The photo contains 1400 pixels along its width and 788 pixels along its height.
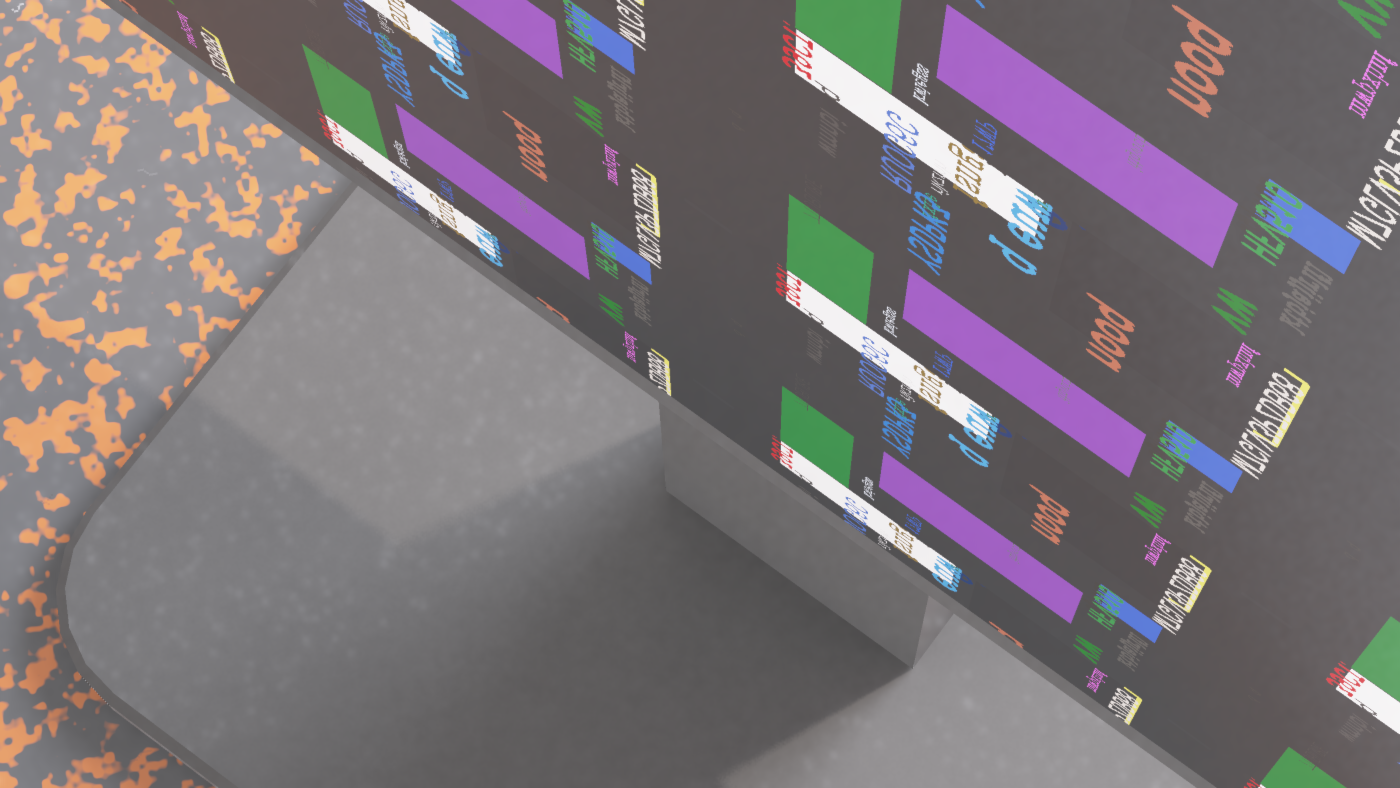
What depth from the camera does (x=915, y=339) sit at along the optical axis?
18.17 inches

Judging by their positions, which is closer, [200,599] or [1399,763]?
[1399,763]

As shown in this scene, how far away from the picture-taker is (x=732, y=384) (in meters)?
0.543

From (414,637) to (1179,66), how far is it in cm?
37.4

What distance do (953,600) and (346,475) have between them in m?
0.162

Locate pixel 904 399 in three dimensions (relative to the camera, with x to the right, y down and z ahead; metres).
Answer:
(0.026, 0.001, 0.489)

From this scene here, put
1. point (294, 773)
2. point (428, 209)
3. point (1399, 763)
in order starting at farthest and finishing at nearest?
point (294, 773), point (428, 209), point (1399, 763)

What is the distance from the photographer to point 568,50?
1.488 ft

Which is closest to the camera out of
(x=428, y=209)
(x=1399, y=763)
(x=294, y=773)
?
(x=1399, y=763)

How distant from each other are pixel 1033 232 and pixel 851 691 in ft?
0.969

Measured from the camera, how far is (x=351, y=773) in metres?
0.682

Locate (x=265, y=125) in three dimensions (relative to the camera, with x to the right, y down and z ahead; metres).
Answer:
(-0.082, -0.051, 0.725)

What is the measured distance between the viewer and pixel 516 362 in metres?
0.701

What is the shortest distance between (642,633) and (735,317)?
0.187m

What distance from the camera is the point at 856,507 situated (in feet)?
1.831

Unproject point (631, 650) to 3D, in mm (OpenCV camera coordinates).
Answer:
(-12, 46, 687)

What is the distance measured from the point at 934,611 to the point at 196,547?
0.449 feet

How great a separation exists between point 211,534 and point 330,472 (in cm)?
2.4

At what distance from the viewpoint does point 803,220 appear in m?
0.450

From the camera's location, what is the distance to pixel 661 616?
0.689 m

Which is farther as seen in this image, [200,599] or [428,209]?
[200,599]

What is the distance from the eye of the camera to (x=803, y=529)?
0.646 m
